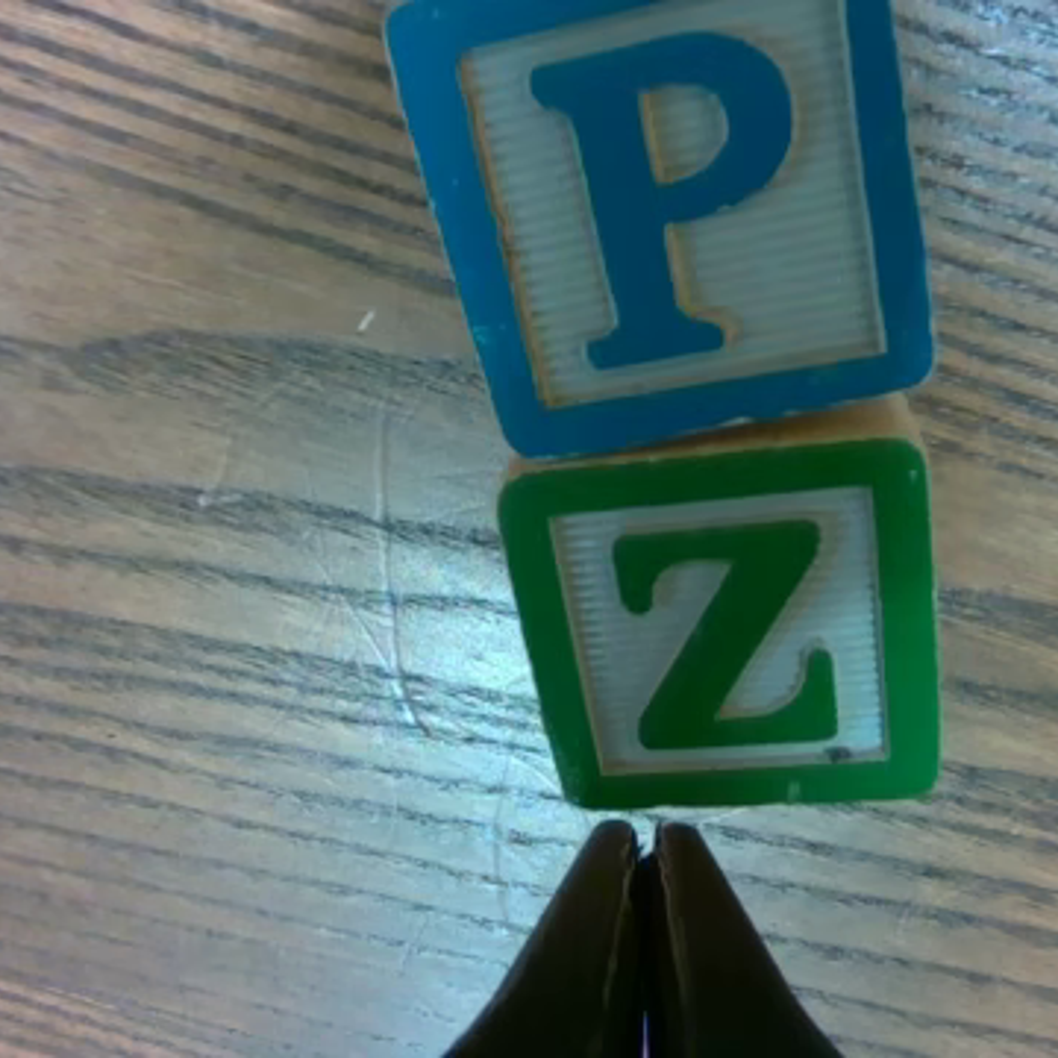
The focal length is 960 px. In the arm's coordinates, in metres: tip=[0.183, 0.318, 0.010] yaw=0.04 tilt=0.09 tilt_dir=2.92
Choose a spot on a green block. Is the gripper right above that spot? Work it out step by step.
Green block: at (724, 571)
Spot straight below the gripper: (655, 758)
Gap right in the picture ≈ 0.008 m
Gap up in the picture ≈ 0.038 m
Picture right, in the arm's axes = (cos(yaw), sin(yaw)) = (cos(0.04), sin(0.04)) = (0.999, 0.040)
Picture up, in the arm's axes = (-sin(yaw), cos(yaw)) = (-0.040, 0.999)
Move = gap right × picture right + gap up × picture up = 0.008 × (0.999, 0.040) + 0.038 × (-0.040, 0.999) = (0.006, 0.038) m
New position = tip + move = (0.183, 0.318) + (0.006, 0.038) = (0.189, 0.356) m
Distance to move = √(0.006² + 0.038²) = 0.038 m
Lined up (within 0.02 m)? 0.038 ≥ 0.02, so no
